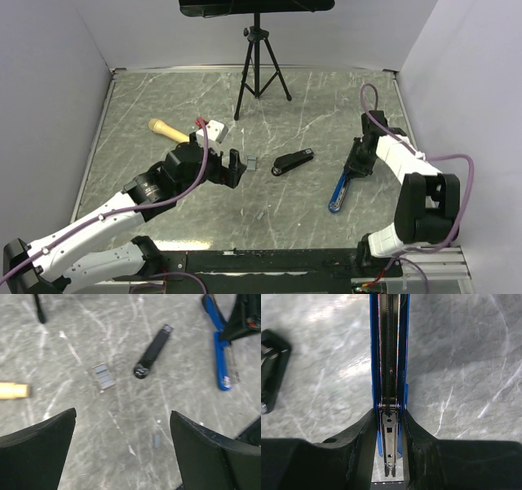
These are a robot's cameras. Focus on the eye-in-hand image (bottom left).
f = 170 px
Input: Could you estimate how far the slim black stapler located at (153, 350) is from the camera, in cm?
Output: I'd estimate 33.6 cm.
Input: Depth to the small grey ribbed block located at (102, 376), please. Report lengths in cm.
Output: About 36.6 cm from the camera.
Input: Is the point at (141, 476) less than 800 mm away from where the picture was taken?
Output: yes
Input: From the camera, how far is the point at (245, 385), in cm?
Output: It's 44.6 cm away.
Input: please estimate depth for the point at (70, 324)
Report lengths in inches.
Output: 15.3 in.
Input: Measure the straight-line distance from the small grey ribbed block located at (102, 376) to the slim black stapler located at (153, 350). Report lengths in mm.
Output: Just about 123 mm.
